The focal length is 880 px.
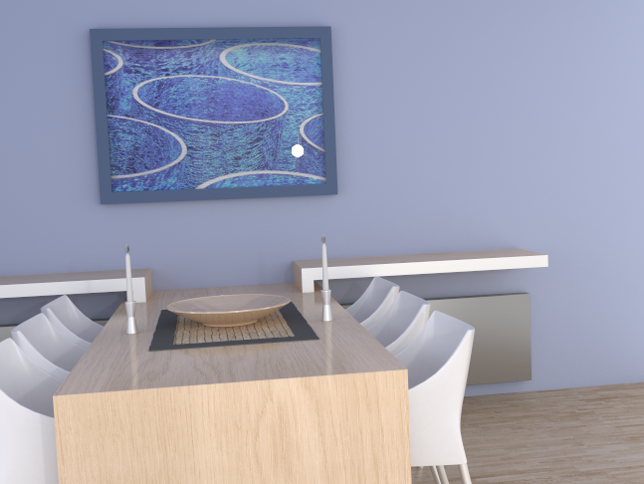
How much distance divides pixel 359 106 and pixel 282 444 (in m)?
2.69

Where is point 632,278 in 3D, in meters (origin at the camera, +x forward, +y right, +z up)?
(5.13, 1.83, -0.21)

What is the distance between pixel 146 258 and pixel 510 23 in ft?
7.87

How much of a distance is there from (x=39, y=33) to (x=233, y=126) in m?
1.10

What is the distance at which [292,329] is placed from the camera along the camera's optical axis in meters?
3.35

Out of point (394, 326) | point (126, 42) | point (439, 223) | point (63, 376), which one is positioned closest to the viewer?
point (63, 376)

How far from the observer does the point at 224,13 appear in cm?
475

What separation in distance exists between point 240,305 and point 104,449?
132cm

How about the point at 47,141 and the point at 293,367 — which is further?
the point at 47,141

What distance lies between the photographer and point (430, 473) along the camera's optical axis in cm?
378

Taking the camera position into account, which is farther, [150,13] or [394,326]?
[150,13]

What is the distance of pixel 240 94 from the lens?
471 centimetres

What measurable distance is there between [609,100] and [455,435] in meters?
2.95

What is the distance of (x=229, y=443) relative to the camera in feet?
8.32

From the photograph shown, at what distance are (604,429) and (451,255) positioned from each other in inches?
47.3

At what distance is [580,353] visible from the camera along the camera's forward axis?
16.8 feet

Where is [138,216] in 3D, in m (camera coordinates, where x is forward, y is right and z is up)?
(4.76, -0.98, 0.14)

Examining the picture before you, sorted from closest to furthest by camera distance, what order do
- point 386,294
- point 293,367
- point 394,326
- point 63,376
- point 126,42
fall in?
point 293,367 → point 63,376 → point 394,326 → point 386,294 → point 126,42

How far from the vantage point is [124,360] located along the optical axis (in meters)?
2.92

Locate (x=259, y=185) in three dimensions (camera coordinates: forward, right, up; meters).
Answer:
(4.76, -0.33, 0.30)

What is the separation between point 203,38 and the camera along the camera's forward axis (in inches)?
184

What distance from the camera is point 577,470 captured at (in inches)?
147

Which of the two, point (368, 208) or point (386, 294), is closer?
point (386, 294)
